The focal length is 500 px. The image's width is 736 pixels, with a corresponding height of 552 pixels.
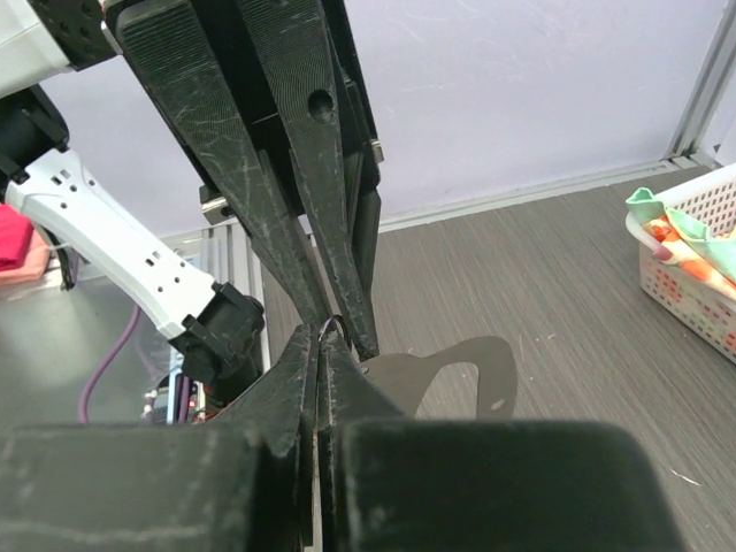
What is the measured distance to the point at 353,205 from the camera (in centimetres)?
16.9

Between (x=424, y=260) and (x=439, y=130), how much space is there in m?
0.207

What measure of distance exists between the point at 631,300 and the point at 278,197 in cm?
59.6

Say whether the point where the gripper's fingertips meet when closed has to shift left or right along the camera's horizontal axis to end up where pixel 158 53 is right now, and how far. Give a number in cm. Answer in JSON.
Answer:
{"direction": "left", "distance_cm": 4.3}

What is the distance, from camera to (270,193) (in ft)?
0.491

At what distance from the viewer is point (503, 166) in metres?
0.836

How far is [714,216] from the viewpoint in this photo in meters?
0.640

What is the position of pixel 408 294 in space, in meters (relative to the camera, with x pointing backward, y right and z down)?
(-0.663, 0.052, 0.025)

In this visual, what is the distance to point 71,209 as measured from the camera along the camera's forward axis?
41.0 cm

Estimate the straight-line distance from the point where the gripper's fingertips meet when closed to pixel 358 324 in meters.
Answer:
0.014

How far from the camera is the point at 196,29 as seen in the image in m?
0.132

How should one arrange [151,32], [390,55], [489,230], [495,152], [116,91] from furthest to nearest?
[495,152]
[489,230]
[390,55]
[116,91]
[151,32]

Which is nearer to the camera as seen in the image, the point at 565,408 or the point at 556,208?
the point at 565,408

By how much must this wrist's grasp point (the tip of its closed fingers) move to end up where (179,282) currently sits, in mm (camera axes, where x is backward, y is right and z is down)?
(-310, -163, -14)

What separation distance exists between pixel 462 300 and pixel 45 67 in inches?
20.01

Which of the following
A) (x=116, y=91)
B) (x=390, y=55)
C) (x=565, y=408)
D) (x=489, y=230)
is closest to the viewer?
(x=565, y=408)

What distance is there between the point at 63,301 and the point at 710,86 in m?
1.025

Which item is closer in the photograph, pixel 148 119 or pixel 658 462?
pixel 658 462

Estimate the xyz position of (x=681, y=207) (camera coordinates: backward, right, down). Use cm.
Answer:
(-61.3, 36.8, -8.0)

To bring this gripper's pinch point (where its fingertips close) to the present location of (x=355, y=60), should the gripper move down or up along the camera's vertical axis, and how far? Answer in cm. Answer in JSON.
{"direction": "up", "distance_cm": 9.7}

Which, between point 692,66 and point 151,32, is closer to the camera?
point 151,32

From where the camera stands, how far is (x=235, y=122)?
0.473 feet

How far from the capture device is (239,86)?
0.149m

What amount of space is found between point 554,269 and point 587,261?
0.045 m

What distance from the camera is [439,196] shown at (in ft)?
2.788

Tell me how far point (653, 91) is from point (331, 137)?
2.710ft

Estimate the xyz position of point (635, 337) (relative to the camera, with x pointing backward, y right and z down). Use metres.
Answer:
(-0.593, 0.306, 0.071)
